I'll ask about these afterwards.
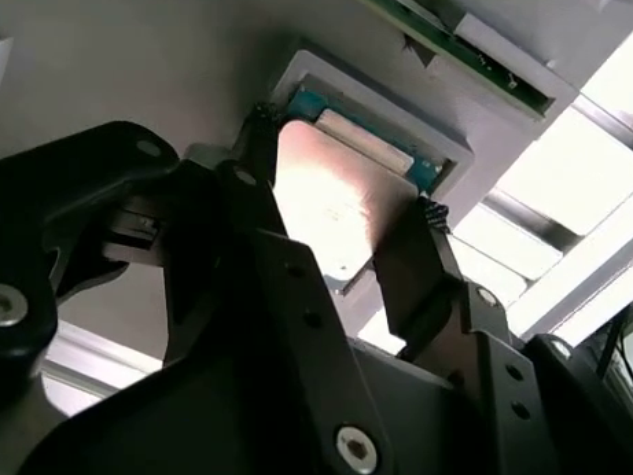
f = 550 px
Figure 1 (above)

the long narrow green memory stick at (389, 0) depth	5in
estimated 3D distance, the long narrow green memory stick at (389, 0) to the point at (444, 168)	2in
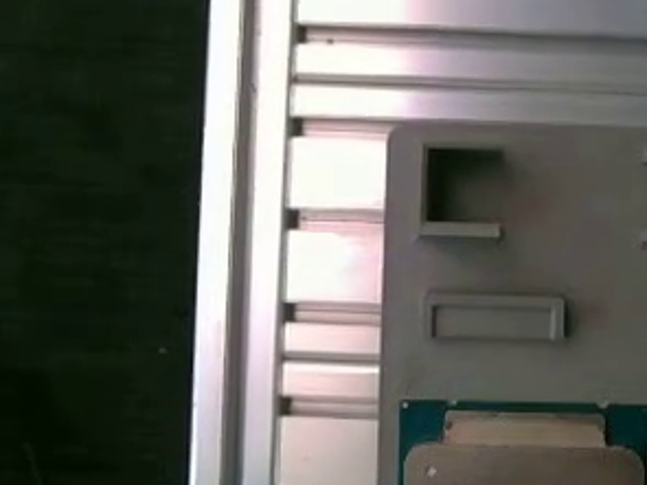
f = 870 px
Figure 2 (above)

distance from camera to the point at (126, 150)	50in
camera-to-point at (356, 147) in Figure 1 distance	6in
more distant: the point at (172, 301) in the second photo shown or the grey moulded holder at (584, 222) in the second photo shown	the point at (172, 301) in the second photo shown
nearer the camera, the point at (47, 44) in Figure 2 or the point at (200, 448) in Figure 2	the point at (200, 448) in Figure 2
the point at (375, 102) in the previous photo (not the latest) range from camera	6in
